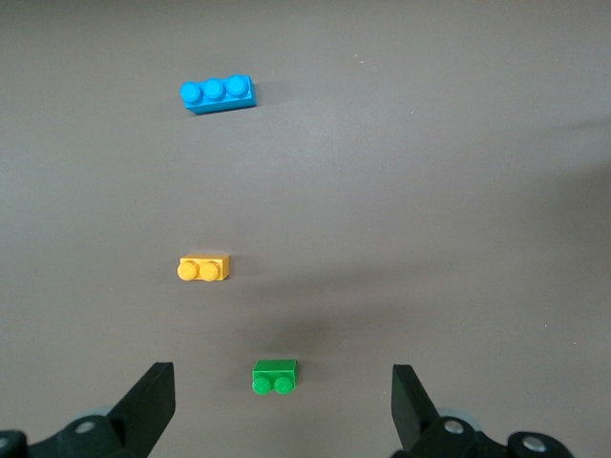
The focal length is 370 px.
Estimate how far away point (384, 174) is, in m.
0.544
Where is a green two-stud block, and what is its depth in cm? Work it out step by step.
Location: (274, 377)
Endpoints: (252, 376), (296, 376)
Size in the image = 296 − 252 = 44 px
True size ≈ 6.5 cm
Distance = focal length × true size ÷ size in the image = 370 × 6.5 ÷ 44 = 54.7 cm
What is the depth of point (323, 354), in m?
0.582
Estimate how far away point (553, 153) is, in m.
0.532
